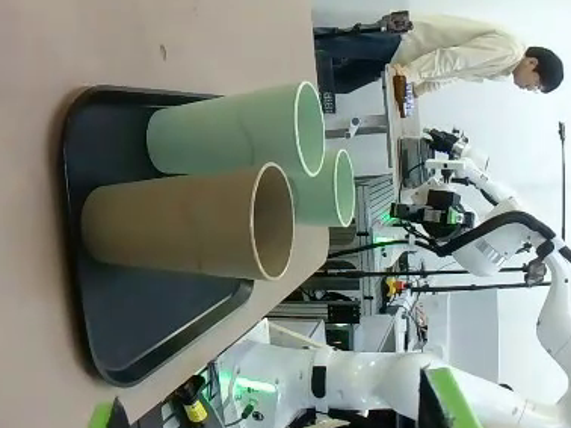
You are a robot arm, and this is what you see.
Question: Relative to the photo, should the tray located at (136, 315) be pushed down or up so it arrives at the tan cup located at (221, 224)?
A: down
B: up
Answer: B

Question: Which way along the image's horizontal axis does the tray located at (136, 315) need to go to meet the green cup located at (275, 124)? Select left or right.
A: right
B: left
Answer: A

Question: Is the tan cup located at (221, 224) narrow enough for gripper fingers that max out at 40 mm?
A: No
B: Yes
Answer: A

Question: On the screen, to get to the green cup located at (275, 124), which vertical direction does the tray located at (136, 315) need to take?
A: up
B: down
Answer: A

